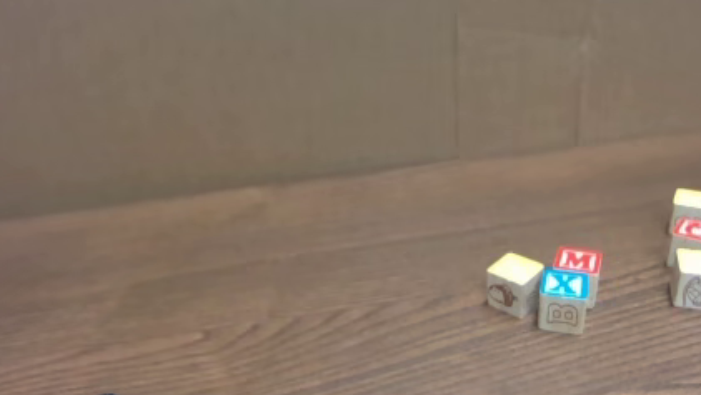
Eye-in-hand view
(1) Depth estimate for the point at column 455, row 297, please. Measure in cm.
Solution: From where the picture was taken, the point at column 455, row 297 is about 40 cm away.
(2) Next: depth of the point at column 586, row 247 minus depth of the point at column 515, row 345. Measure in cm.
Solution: Measured from the camera, the point at column 586, row 247 sits behind the point at column 515, row 345 by 9 cm.
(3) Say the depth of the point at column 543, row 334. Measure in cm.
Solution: Judging by eye, the point at column 543, row 334 is 35 cm from the camera.
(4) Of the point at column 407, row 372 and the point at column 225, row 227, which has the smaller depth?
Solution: Weighing the point at column 407, row 372 against the point at column 225, row 227 for camera distance, the nearer is the point at column 407, row 372.
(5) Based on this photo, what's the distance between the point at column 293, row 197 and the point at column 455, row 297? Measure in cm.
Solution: Measured point to point, the point at column 293, row 197 and the point at column 455, row 297 are 25 cm apart.
